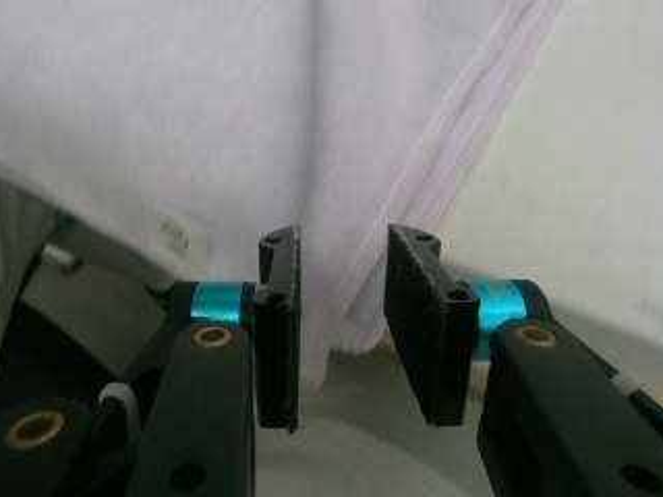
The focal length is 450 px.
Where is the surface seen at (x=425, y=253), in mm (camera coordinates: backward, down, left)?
(-87, 1, -18)

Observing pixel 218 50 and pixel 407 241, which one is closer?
pixel 407 241

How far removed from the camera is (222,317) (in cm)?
7.6

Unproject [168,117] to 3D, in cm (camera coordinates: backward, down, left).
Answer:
(-15.1, -4.5, 5.6)

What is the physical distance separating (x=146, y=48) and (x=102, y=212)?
66 millimetres

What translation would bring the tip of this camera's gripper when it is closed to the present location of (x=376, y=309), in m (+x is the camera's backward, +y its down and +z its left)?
(-0.001, 0.009, -0.011)

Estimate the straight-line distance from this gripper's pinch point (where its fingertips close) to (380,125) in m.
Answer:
0.05

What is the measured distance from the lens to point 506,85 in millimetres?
151

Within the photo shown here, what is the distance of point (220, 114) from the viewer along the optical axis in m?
0.15

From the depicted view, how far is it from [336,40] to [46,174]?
11.8cm

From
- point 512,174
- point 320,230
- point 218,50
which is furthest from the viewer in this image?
point 218,50

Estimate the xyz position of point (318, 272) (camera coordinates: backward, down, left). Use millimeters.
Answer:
(-113, 6, 4)

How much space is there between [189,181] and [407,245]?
0.08m

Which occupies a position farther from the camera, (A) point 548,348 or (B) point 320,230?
(B) point 320,230

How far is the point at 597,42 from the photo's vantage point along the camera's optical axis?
0.565 feet

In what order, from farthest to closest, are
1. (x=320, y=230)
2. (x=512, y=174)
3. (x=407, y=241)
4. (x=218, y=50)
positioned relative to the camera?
(x=218, y=50) > (x=512, y=174) > (x=320, y=230) > (x=407, y=241)

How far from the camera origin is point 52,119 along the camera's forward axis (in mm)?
160

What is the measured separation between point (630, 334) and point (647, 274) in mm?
19

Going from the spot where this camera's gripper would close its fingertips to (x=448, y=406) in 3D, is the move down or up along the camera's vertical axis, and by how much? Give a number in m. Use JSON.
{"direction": "down", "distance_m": 0.020}

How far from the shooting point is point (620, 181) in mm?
141

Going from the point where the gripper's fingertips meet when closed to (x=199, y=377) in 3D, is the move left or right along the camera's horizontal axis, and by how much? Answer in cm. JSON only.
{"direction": "left", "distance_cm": 1.7}

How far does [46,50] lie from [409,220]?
15.9cm

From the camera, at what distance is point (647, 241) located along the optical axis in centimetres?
13.1

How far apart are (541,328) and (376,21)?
131 millimetres

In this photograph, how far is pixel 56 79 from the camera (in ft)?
0.54

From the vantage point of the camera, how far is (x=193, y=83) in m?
0.16

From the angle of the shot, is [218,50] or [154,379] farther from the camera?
[218,50]
